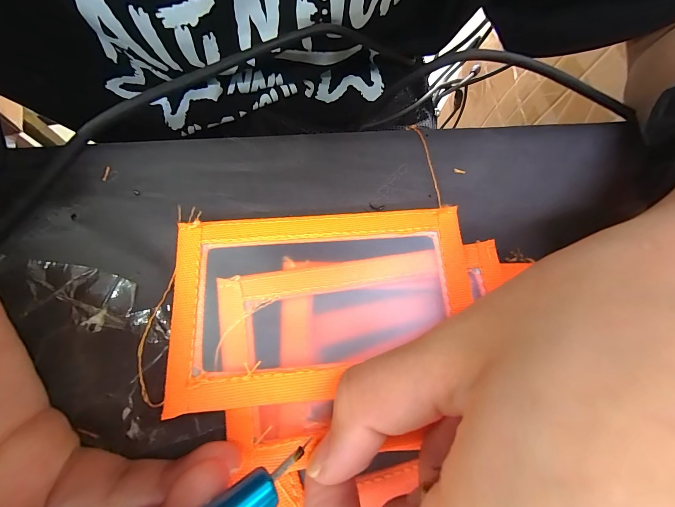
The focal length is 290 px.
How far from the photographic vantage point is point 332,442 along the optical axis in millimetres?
75

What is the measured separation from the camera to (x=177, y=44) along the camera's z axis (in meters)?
0.186

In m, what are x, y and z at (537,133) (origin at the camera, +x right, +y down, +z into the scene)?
(0.103, -0.062, 0.149)

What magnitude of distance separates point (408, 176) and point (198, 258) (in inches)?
3.75

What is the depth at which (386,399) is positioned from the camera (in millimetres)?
70

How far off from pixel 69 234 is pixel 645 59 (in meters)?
0.294

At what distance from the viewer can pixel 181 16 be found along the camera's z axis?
17.2cm

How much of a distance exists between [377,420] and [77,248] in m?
0.125

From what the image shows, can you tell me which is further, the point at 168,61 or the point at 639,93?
the point at 168,61

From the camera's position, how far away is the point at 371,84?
0.282 meters

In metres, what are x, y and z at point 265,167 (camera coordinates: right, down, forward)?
(-0.032, -0.038, 0.129)

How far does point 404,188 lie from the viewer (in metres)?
0.132

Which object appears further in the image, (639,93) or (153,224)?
(639,93)

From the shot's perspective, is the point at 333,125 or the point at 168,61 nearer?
the point at 168,61

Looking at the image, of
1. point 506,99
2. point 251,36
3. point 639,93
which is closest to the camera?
point 639,93

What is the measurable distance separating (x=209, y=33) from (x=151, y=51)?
0.042 m

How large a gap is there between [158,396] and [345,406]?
67 mm

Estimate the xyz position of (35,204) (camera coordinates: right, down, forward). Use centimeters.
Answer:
(-12.0, -1.9, 11.5)

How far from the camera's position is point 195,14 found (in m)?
0.171

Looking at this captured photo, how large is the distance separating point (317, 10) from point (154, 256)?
0.171 metres

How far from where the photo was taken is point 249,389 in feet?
0.298

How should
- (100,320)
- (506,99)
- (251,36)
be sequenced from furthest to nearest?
(506,99)
(251,36)
(100,320)

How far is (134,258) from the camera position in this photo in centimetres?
11.0
